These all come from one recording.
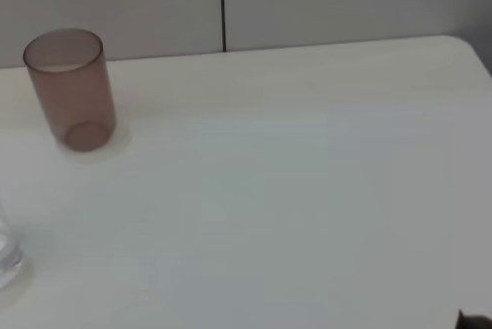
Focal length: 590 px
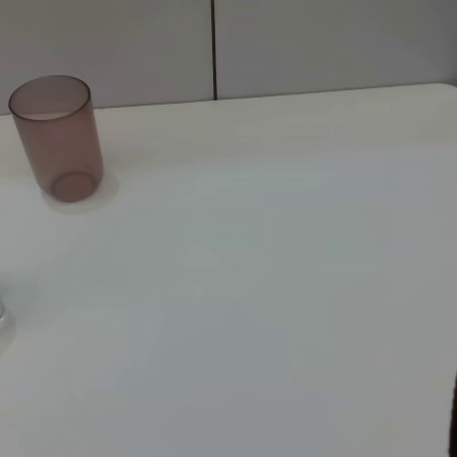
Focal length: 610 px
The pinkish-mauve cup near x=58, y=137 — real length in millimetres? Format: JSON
{"answer_mm": 116}
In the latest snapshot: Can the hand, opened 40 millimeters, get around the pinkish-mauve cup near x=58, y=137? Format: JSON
{"answer": false}
